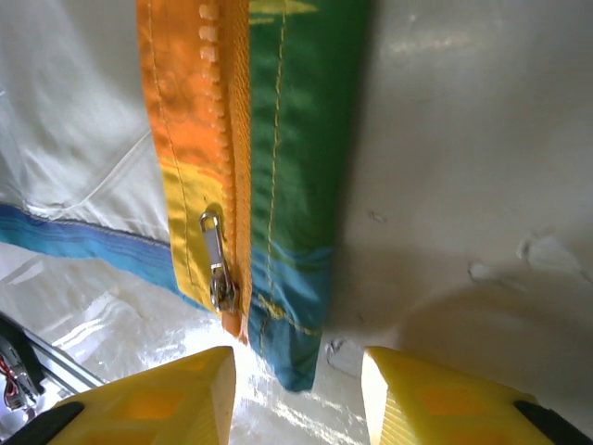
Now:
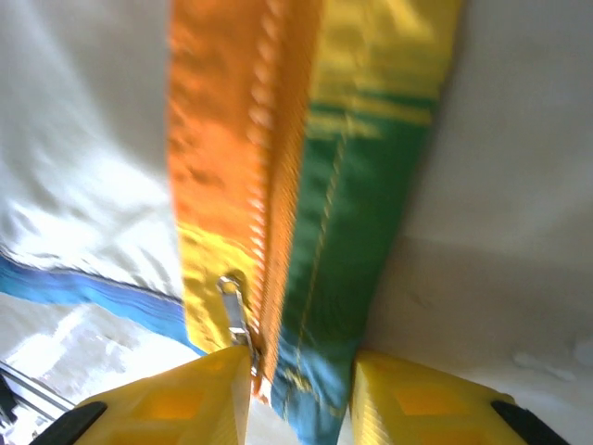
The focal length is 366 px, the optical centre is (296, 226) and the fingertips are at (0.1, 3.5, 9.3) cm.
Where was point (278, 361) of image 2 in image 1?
[252, 290]
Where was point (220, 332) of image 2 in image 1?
[203, 273]
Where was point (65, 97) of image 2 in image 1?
[57, 32]
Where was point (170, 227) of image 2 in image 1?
[152, 163]
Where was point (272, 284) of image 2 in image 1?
[240, 202]
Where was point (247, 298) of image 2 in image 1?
[223, 230]
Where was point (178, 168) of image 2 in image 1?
[152, 97]
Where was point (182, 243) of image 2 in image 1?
[164, 181]
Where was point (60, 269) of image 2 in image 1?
[67, 220]
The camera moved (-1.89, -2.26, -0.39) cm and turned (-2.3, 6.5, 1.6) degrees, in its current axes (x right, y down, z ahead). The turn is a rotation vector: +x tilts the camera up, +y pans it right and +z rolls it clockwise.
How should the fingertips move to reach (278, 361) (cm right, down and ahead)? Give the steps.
In image 1: (252, 290)
Lens distortion: small
With the camera's turn undone = (252, 290) rotated by (2.3, -6.5, -1.6) degrees = (211, 278)
Disparity in y = 278 − 361 = -83 px
Pixels from centre = 278 − 226 = 52 px
Depth = (focal length × move down − pixels from centre × move ahead) / disparity = (366 × (-2.26) − 52 × (-0.39)) / (-83) = (-827.16 − (-20.28)) / (-83) = -806.88 / (-83) = 9.7 cm
Right of the camera = (x − centre x) × depth / focal length = (278 − 296) × 9.7 / 366 = -0.5 cm
Down from the camera = (y − centre y) × depth / focal length = (361 − 226) × 9.7 / 366 = 3.6 cm
From the fingertips = (right, down, depth) − fingertips = (-0.5, 3.6, 9.7) − (0.1, 3.5, 9.3) = (-0.6, 0.1, 0.4) cm
Would the fingertips close on that exact spot? yes
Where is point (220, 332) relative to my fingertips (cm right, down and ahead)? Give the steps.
In image 1: (203, 273)
Lens distortion: small
With the camera's turn undone = (203, 273) rotated by (2.3, -6.5, -1.6) degrees = (159, 263)
Disparity in y = 263 − 332 = -69 px
Pixels from centre = 263 − 226 = 37 px
Depth = (focal length × move down − pixels from centre × move ahead) / disparity = (366 × (-2.26) − 37 × (-0.39)) / (-69) = (-827.16 − (-14.43)) / (-69) = -812.73 / (-69) = 11.8 cm
Right of the camera = (x − centre x) × depth / focal length = (220 − 296) × 11.8 / 366 = -2.5 cm
Down from the camera = (y − centre y) × depth / focal length = (332 − 226) × 11.8 / 366 = 3.4 cm
From the fingertips = (right, down, depth) − fingertips = (-2.5, 3.4, 11.8) − (0.1, 3.5, 9.3) = (-2.6, -0.1, 2.5) cm
Would the fingertips close on that exact spot? no
